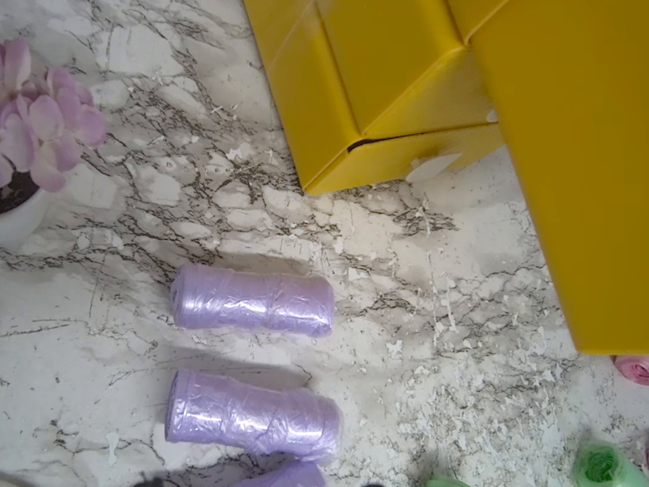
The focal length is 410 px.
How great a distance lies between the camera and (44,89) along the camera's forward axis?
0.154m

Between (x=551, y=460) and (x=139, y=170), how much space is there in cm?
38.1

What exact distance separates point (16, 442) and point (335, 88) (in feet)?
0.839

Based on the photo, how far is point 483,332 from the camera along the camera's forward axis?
366mm

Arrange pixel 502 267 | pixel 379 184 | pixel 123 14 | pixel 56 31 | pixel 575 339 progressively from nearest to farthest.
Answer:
pixel 575 339
pixel 56 31
pixel 123 14
pixel 379 184
pixel 502 267

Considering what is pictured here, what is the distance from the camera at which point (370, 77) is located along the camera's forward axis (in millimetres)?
237

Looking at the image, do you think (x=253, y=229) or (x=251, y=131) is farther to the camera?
(x=251, y=131)

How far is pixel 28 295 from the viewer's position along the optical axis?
0.206 meters

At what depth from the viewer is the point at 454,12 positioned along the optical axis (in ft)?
0.639

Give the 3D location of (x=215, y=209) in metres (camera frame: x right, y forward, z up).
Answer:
(-0.076, 0.277, 0.021)

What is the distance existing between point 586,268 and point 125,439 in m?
0.231

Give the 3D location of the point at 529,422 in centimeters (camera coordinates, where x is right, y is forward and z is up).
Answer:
(16.1, 36.3, -13.7)

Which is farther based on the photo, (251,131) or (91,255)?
(251,131)

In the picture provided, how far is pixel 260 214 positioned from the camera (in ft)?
0.965

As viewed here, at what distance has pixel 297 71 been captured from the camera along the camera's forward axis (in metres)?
0.287

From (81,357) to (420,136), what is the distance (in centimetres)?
24.3

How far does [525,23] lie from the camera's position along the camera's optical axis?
0.573ft

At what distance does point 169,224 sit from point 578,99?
213mm

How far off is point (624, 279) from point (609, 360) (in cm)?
33.0

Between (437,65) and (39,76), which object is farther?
(437,65)

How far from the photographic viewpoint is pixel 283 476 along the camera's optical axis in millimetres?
230

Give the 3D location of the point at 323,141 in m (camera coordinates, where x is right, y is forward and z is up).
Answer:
(-0.003, 0.277, 0.062)

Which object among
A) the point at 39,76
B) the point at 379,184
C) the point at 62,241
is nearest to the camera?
the point at 39,76
